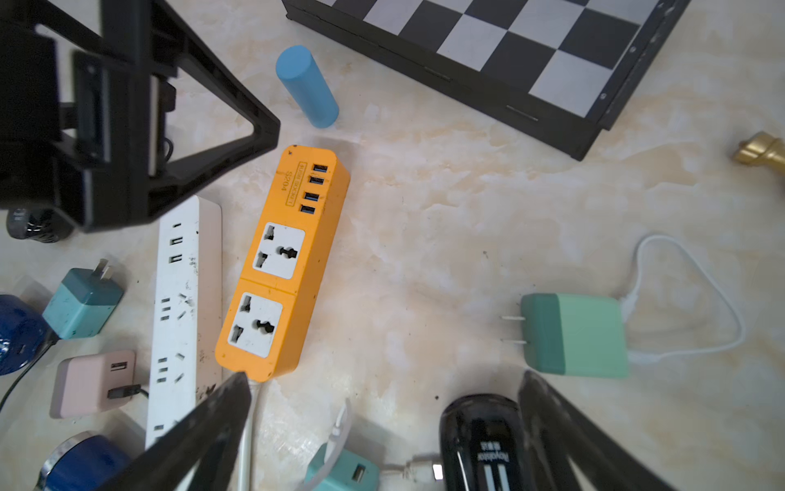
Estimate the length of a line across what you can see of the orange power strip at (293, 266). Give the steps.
True span ≈ 5.5 cm
Opposite edges: (248, 252), (322, 275)
Span in pixels = √((322 − 248)² + (275 − 252)²) = 77 px
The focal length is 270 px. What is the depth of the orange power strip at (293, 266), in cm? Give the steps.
Distance = focal length × true span / span in pixels = 270 × 5.5 / 77 = 19.3 cm
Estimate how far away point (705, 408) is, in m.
0.154
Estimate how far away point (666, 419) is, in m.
0.157
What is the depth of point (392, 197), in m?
0.225
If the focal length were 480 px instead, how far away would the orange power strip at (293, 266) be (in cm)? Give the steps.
Distance = focal length × true span / span in pixels = 480 × 5.5 / 77 = 34.3 cm
